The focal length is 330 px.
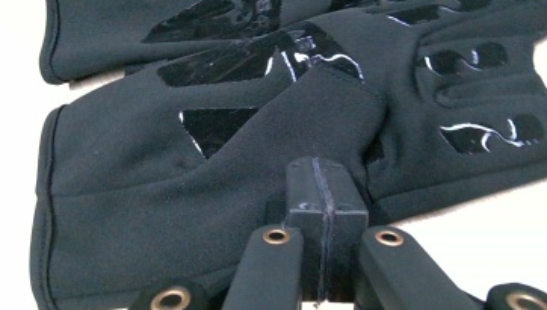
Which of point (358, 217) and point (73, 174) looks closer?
point (358, 217)

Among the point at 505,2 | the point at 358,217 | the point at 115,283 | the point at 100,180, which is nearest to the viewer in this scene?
the point at 358,217

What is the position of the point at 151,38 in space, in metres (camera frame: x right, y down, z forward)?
(-0.064, -0.062, 0.176)

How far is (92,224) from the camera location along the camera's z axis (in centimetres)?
11.2

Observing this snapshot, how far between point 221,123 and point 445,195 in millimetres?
85

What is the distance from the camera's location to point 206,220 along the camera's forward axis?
0.107 metres

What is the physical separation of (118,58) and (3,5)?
0.113m

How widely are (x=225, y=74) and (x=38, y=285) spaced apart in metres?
0.099

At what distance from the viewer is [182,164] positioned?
0.406 ft

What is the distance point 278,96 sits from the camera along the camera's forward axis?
0.128 m

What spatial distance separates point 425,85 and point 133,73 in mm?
141

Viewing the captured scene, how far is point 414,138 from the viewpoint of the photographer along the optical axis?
11.5 cm

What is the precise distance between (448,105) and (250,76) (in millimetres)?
79

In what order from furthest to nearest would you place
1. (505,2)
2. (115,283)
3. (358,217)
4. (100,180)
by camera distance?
1. (505,2)
2. (100,180)
3. (115,283)
4. (358,217)

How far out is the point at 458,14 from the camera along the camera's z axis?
0.480 feet

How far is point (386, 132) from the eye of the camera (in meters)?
0.121

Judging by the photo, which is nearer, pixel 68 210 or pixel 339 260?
pixel 339 260

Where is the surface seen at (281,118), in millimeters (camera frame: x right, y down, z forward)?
(3, -13, 121)

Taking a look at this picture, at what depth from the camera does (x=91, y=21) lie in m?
0.190

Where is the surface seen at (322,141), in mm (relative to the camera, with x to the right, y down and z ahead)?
(18, -5, 120)

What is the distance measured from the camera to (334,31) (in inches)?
5.96

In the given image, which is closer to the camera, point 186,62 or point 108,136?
point 108,136
